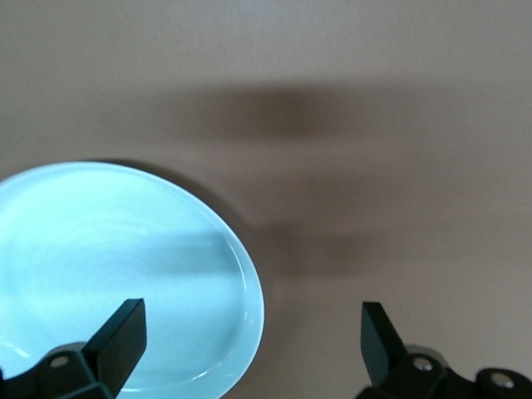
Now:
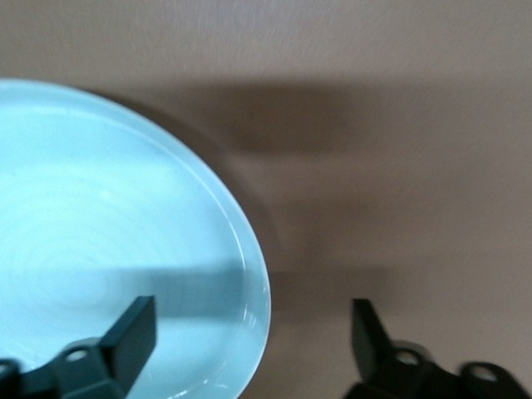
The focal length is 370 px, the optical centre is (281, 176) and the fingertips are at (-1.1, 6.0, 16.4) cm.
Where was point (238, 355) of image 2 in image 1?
[241, 344]
